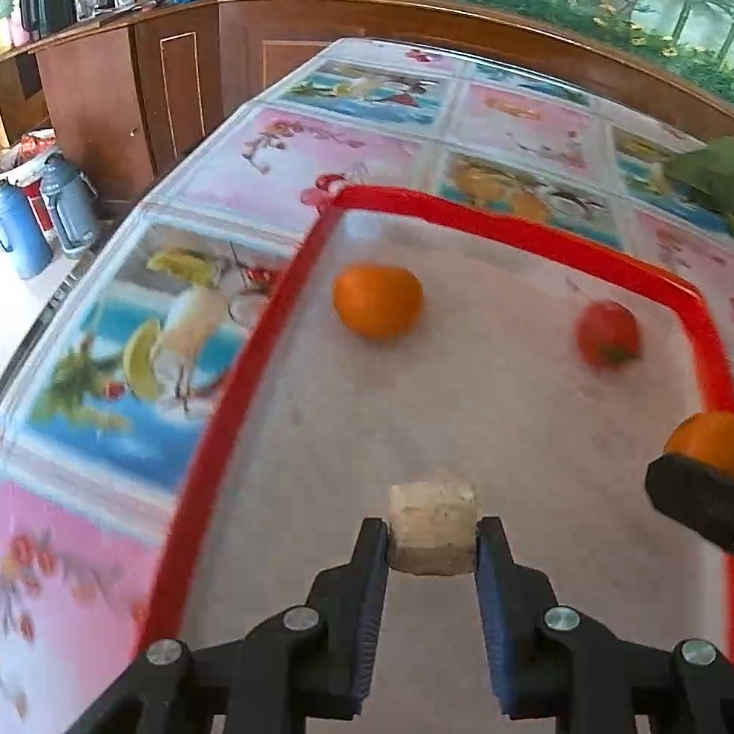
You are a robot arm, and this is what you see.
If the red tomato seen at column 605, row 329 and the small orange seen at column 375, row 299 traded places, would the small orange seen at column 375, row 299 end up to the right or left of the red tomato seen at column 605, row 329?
right
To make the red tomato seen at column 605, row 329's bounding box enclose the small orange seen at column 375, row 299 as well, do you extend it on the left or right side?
left
